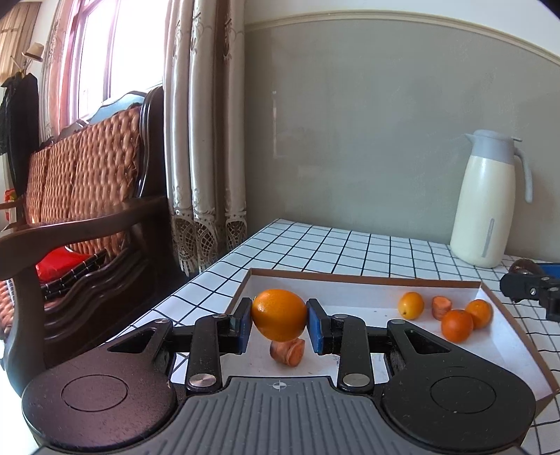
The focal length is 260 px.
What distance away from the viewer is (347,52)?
0.492 m

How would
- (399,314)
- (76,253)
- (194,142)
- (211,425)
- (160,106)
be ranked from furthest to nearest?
(76,253) > (160,106) > (194,142) > (399,314) > (211,425)

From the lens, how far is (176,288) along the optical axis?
72.8cm

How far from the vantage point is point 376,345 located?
0.091 meters

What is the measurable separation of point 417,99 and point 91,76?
1754mm

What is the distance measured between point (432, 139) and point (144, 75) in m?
1.123

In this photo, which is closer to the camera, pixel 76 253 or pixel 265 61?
pixel 265 61

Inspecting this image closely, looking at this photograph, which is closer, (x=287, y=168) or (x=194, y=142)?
(x=194, y=142)

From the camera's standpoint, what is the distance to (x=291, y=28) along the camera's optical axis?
1.686ft

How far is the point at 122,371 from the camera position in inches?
2.24

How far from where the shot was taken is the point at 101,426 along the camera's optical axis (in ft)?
0.118

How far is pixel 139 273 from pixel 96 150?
0.486 meters

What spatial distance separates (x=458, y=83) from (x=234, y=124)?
21.64 inches

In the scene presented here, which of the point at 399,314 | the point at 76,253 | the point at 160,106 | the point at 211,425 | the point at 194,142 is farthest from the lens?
the point at 76,253

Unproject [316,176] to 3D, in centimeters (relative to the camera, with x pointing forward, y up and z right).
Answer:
(62.8, 15.9, 8.9)

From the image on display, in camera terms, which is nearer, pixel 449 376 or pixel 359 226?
pixel 449 376

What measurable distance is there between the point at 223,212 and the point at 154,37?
2.977ft

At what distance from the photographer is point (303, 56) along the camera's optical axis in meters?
0.534

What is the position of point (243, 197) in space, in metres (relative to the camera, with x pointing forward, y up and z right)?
(0.661, 0.113, -0.092)

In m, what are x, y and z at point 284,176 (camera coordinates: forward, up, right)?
(0.661, 0.167, 0.011)

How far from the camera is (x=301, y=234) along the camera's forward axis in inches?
22.86

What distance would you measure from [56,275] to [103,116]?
610 mm

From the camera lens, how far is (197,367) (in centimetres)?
6.7
